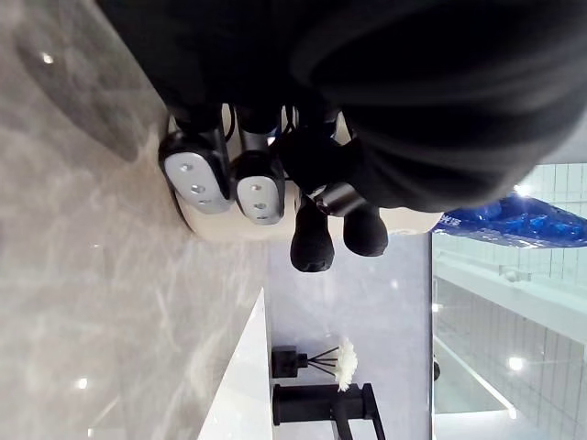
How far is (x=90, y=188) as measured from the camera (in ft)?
0.281

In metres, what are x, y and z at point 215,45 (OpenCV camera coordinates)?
(-0.020, -0.041, 0.061)

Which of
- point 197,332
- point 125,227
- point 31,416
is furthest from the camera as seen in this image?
point 197,332

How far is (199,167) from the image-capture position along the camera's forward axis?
0.311ft

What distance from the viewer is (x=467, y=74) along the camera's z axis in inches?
1.96

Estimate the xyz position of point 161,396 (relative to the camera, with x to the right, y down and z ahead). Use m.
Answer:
(-0.066, 0.077, 0.129)

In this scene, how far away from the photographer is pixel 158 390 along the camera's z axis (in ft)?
0.412

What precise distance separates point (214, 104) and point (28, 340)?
0.077 metres

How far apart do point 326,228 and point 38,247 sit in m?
0.086

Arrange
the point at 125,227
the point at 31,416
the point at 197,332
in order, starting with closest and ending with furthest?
the point at 31,416
the point at 125,227
the point at 197,332

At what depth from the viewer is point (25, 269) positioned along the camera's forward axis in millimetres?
66

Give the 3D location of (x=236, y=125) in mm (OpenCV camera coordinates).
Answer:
(-34, -54, 140)

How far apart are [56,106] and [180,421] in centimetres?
15.4

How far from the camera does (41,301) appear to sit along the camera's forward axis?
0.231 feet

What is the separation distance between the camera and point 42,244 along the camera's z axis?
7.0 cm

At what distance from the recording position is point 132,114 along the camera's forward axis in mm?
105

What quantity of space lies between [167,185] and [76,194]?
5.3 cm

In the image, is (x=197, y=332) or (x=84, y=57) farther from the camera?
(x=197, y=332)

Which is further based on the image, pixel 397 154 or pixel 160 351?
pixel 160 351

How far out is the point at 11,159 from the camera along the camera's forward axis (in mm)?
62

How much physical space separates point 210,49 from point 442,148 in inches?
2.21

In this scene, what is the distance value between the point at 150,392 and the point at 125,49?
0.138 meters
